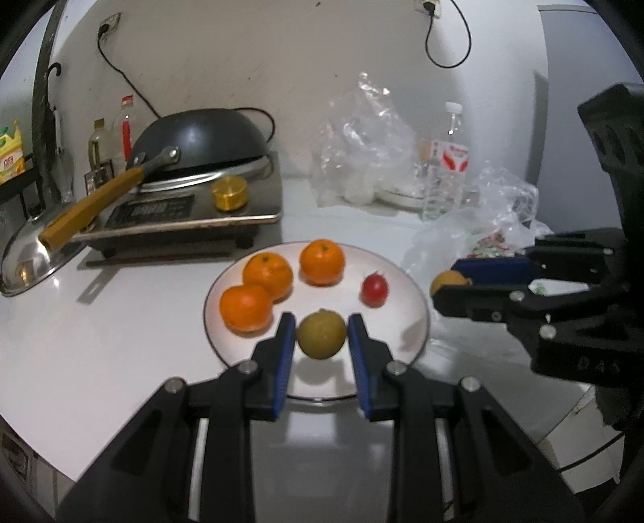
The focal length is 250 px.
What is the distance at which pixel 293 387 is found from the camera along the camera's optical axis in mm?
142

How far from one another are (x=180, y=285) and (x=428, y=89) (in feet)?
2.525

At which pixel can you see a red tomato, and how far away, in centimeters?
(374, 290), 20.7 centimeters

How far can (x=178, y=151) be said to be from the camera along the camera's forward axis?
30.0cm

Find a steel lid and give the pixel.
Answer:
[28, 253]

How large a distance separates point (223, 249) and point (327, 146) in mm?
256

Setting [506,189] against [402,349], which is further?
[506,189]

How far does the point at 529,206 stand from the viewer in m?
0.309

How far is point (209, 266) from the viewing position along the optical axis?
27.0 centimetres

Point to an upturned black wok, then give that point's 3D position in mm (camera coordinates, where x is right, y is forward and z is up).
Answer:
[201, 141], at (-186, 322, 186)

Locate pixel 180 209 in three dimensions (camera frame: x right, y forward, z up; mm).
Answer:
(-155, 239, 56)

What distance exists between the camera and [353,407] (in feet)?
0.458

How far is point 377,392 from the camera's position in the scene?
0.069m

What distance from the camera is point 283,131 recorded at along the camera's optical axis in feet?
1.912

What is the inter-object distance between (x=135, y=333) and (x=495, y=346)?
0.332m

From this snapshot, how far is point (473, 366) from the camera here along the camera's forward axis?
16.2 cm

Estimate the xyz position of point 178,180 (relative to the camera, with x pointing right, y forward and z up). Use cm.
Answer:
(-19.0, 28.1, 10.6)

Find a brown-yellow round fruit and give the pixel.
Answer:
(320, 336)

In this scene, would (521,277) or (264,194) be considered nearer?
(521,277)

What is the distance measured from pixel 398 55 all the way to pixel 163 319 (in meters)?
0.784

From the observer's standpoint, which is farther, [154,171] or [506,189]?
[506,189]

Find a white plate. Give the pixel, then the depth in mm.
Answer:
[407,322], 188 mm
